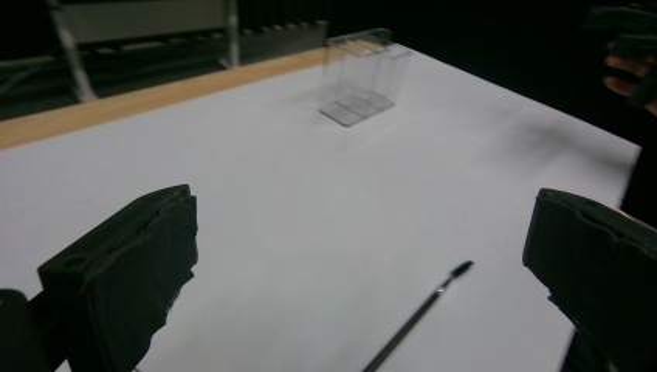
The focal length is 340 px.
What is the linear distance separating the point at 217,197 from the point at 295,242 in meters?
0.09

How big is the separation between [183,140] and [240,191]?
11.4cm

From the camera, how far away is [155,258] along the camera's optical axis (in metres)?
0.07

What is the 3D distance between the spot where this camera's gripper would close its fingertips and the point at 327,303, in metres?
0.18

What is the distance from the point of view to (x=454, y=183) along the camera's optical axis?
411 mm

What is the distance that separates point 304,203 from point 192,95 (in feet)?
0.96

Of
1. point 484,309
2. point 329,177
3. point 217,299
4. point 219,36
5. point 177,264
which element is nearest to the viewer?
point 177,264

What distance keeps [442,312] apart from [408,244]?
0.07m

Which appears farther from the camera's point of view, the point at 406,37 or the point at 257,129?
the point at 406,37

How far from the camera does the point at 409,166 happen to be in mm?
423

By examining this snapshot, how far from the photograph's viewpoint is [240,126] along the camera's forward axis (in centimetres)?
43.9

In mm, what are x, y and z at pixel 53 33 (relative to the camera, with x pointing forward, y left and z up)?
(1676, 1381, 769)

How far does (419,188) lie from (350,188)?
83 millimetres

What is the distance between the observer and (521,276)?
31.5 cm

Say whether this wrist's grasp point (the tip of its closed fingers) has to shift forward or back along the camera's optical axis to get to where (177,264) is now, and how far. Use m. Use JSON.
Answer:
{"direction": "back", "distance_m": 0.035}

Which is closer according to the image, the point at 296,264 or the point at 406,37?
the point at 296,264

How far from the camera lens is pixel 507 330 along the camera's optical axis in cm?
27.1

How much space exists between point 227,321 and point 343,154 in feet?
0.80

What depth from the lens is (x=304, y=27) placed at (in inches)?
106.45

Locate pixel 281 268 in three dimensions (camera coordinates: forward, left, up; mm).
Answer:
(286, 40, -70)

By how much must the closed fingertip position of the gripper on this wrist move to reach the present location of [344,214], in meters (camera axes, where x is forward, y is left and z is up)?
(0.231, -0.007, -0.021)

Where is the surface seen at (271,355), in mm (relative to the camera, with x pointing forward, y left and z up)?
(232, 39, -117)

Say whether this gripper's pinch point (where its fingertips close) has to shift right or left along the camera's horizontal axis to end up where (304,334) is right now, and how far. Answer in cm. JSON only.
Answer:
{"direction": "left", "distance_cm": 2.7}

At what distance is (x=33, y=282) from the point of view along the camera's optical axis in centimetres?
24.6

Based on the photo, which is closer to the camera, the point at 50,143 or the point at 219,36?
the point at 50,143

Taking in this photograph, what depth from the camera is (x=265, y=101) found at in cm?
49.7

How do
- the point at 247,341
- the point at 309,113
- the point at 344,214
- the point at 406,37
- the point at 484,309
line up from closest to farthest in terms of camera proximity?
the point at 247,341 → the point at 484,309 → the point at 344,214 → the point at 309,113 → the point at 406,37
